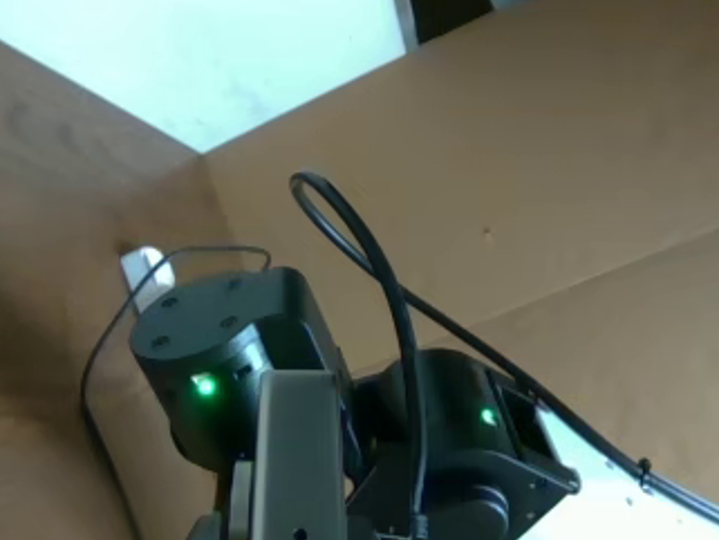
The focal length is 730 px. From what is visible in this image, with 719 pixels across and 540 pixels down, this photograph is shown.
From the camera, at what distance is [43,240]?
0.590 meters

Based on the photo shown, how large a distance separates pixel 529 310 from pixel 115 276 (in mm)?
575

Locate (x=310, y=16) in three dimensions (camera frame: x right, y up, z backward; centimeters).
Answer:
(-6.0, 29.7, -86.5)

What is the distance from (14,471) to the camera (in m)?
0.440

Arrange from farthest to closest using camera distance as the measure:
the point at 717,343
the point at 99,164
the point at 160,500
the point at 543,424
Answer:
1. the point at 717,343
2. the point at 99,164
3. the point at 160,500
4. the point at 543,424

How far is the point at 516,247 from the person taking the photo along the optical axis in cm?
102.9

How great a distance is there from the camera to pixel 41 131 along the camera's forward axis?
0.668 meters

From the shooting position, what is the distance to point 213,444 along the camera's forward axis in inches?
10.71

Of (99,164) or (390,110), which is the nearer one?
(99,164)

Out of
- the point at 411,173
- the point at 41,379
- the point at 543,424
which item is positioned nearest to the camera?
the point at 543,424

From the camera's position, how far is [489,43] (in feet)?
3.446

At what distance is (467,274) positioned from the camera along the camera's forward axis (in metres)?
1.044

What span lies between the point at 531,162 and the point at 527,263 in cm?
13.9

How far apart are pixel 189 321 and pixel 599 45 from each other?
883mm

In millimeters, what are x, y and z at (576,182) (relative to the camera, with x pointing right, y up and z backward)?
(291, 117, -1011)

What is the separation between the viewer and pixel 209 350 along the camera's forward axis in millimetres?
258

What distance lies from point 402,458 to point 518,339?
29.92 inches

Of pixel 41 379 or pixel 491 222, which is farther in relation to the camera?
pixel 491 222

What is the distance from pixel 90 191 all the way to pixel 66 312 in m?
0.182

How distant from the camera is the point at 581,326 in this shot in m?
1.007

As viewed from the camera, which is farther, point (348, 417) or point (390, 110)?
point (390, 110)

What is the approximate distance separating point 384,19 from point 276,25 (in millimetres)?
163

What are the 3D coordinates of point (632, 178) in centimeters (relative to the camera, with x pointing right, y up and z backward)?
(35.9, 12.0, -99.5)
